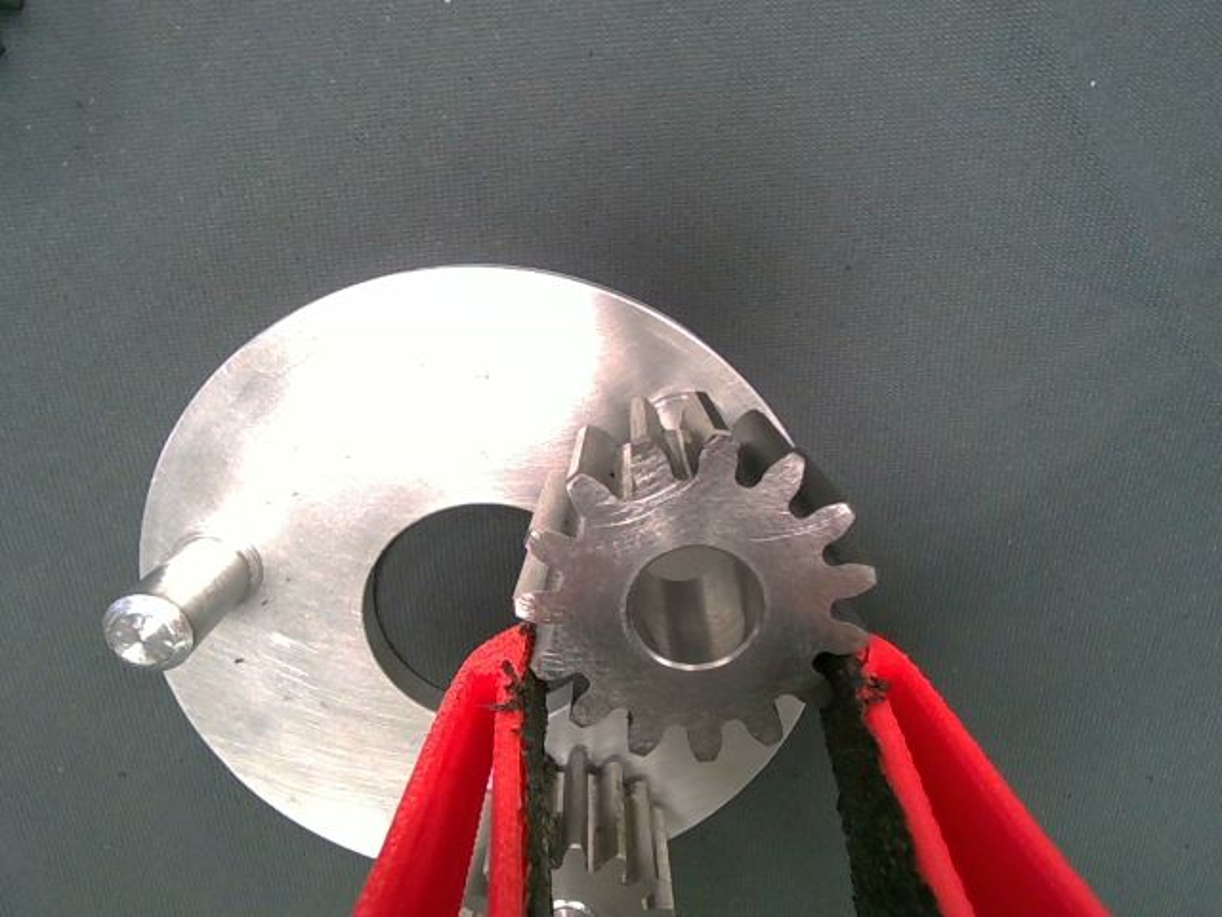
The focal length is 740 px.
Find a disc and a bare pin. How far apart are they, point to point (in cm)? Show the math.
Disc: at (344, 478), depth ≈ 13.6 cm
Bare pin: at (174, 602), depth ≈ 11.8 cm
Gap in the image plane ≈ 2.9 cm
Depth gap = 13.6 - 11.8 = 1.8 cm
Straight-line distance = √(gap in the image plane² + depth gap²) = √(2.9² + 1.8²) = 3.4 cm
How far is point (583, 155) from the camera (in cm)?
12.7
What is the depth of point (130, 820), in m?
0.170
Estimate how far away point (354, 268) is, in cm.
13.2
